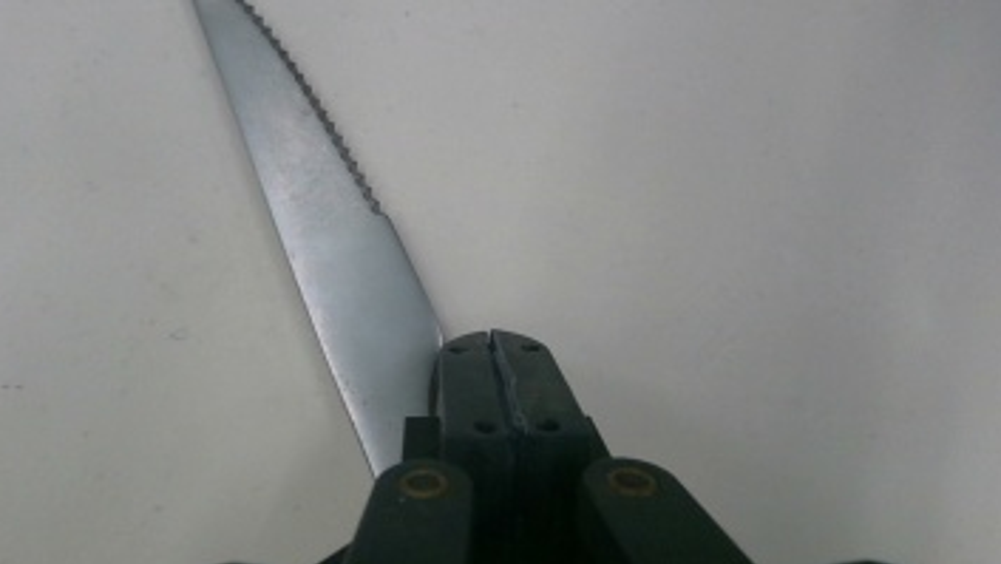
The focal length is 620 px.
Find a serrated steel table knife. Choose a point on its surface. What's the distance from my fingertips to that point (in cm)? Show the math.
Where the fingertips would meet: at (491, 381), depth ≈ 11.4 cm
Serrated steel table knife: at (375, 321), depth ≈ 9.7 cm
Ahead = object depth − fingertip depth = 9.7 − 11.4 = -1.7 cm
Right of the fingertips ≈ -2.0 cm
Down from the fingertips ≈ -1.0 cm
Straight-line distance = √(ahead² + right² + down²) = √((-1.7)² + (-2.0)² + (-1.0)²) = 2.8 cm
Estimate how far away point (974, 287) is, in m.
0.125
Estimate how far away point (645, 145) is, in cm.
12.6
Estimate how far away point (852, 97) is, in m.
0.131
